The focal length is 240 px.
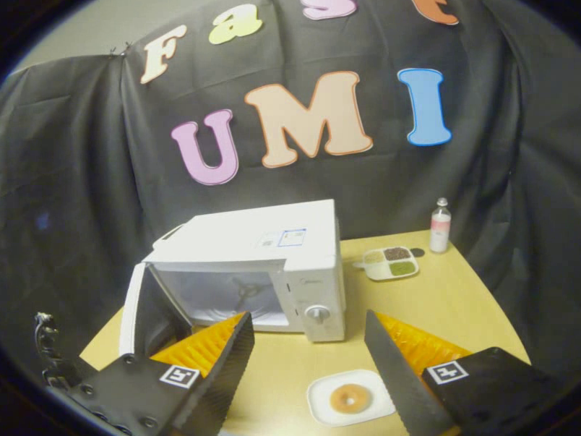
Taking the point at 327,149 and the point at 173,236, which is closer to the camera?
the point at 173,236

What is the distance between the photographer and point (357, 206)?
74.8 centimetres

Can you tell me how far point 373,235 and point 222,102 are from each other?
75.4 centimetres

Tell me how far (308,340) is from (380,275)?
29.2 centimetres

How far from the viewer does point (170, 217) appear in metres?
0.93

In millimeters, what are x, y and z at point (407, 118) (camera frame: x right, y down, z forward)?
(349, -349, 574)

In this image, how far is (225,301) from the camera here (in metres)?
0.56

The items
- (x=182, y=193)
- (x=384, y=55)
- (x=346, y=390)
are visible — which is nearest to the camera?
(x=346, y=390)

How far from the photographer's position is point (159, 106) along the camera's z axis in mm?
708

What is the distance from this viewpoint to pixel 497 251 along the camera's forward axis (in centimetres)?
64.4

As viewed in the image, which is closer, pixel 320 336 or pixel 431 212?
pixel 320 336

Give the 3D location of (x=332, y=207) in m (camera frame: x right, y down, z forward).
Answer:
(0.097, -0.029, 0.532)

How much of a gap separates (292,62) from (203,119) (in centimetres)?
37.8

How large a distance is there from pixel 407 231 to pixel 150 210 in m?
1.05

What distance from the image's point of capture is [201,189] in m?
0.84

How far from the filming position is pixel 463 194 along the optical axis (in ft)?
2.10

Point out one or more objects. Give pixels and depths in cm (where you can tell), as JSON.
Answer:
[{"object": "wooden table", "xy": [459, 307], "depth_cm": 39.0}, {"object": "white square plate", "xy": [322, 405]}, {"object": "white microwave", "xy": [279, 257], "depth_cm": 37.0}, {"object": "small bottle", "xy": [439, 225], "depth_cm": 56.0}, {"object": "doughnut", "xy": [350, 398]}]

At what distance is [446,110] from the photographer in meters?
0.52
